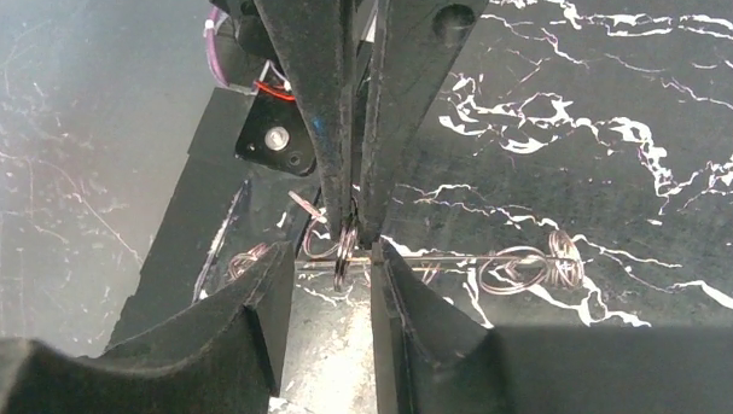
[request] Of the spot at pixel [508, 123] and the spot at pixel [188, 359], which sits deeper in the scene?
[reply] spot at pixel [508, 123]
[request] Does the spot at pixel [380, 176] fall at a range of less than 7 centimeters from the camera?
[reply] No
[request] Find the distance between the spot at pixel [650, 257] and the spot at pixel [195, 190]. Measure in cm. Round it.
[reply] 34
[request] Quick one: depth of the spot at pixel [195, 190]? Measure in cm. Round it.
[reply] 43
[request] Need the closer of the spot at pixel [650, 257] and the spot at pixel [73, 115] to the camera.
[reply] spot at pixel [650, 257]
